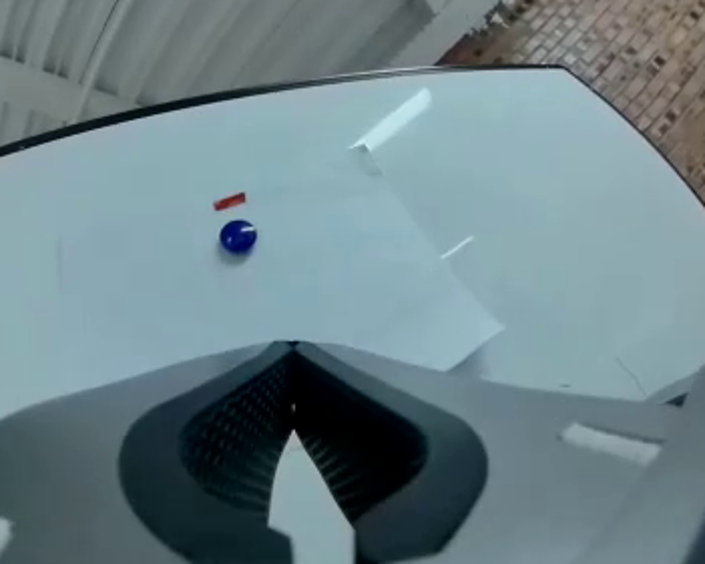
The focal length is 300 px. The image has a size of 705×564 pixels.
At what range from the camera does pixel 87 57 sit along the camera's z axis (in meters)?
0.77

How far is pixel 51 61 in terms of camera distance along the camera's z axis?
2.232 feet

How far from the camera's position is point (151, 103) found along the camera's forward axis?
1.18m

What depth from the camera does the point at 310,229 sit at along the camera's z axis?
0.24 metres

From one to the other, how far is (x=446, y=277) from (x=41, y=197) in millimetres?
379

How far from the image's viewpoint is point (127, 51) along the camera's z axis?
2.828 feet

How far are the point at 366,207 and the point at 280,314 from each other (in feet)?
0.40

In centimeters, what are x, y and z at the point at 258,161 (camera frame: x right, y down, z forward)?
(-8.8, -11.2, 26.0)

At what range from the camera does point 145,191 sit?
0.22 meters

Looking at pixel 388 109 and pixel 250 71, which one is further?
pixel 250 71

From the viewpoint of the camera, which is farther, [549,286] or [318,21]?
[318,21]

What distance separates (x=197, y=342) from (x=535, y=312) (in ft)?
0.88

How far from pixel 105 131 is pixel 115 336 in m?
0.23

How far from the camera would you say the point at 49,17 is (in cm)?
51.5

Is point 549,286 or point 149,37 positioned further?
point 149,37

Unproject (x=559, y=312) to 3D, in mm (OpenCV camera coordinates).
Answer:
(187, 35, 267)

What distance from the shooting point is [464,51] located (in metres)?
1.24

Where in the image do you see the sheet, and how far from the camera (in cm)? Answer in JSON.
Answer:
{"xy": [312, 265], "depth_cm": 23.1}
